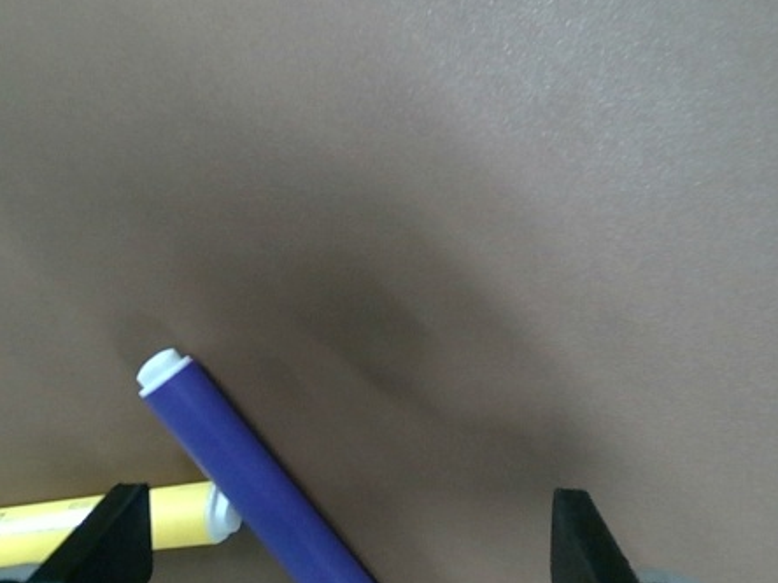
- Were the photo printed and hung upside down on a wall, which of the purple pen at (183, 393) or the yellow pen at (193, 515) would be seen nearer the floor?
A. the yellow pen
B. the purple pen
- B
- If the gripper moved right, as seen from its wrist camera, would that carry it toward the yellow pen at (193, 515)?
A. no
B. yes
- A
